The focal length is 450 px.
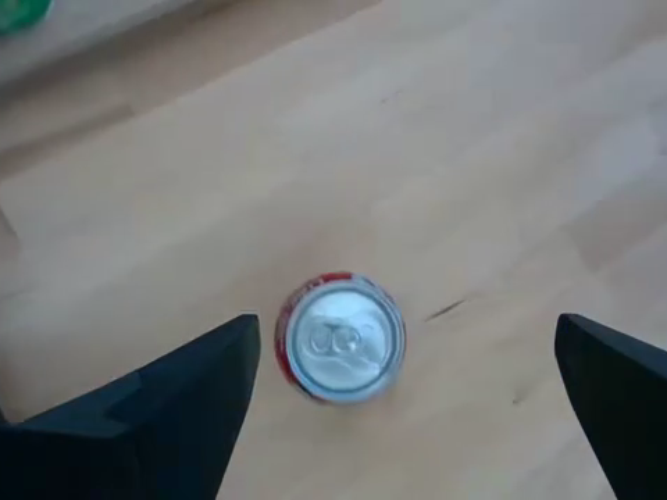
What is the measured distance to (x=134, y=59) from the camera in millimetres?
338

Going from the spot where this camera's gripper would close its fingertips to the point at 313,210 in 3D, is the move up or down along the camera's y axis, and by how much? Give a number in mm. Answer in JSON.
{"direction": "up", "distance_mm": 50}

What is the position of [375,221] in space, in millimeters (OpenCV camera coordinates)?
(33, -22, 342)

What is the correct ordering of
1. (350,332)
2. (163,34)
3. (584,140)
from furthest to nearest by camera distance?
(584,140) > (163,34) > (350,332)

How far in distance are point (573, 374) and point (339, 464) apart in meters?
0.263

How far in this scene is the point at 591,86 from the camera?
0.375m

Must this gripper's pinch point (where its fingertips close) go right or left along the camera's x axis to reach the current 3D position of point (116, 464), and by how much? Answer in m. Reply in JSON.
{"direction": "left", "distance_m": 0.045}

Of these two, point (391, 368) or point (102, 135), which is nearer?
point (391, 368)

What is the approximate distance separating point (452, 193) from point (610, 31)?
21.7 cm

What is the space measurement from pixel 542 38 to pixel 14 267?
0.444 m

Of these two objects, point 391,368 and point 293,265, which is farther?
point 293,265

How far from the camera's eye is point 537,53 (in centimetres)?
37.3

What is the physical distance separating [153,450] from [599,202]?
39.4 cm

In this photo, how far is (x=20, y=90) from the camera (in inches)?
12.85

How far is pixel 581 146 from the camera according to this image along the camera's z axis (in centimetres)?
36.7

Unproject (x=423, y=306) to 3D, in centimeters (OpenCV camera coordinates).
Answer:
(6.8, 4.3, 33.8)

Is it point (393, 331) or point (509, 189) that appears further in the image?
point (509, 189)

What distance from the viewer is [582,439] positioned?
13.34 inches

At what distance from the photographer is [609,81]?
37.7cm

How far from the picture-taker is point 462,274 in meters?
0.344

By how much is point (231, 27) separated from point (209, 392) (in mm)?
335

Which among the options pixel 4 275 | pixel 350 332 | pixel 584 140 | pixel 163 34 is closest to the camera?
pixel 350 332

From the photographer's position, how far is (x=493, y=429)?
33.3 centimetres

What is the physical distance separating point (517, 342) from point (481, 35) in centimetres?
25.4

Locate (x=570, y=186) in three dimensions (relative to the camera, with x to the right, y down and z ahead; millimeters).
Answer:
(197, -53, 362)

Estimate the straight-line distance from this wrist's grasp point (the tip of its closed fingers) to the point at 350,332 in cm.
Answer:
9.8

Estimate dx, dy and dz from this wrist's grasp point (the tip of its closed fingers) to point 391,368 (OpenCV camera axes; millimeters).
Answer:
(10, 35, 99)
